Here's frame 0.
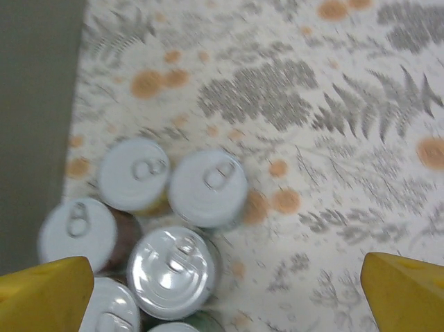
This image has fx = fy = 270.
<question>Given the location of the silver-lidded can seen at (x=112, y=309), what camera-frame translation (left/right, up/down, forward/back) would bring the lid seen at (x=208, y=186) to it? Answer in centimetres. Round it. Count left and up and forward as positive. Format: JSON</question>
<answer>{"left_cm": 8, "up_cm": -10, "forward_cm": -3}</answer>
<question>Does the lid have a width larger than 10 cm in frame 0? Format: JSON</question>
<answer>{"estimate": false}</answer>
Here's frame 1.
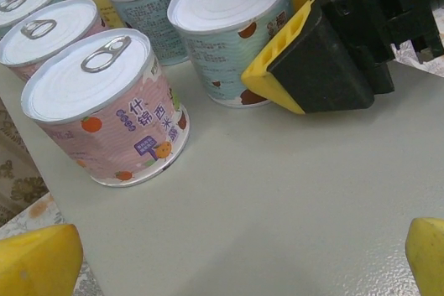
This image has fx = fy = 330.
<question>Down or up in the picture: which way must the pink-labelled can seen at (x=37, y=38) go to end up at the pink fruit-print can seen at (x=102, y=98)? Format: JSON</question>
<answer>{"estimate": "down"}</answer>
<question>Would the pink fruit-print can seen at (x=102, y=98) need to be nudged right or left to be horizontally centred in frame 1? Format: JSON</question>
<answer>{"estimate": "right"}</answer>
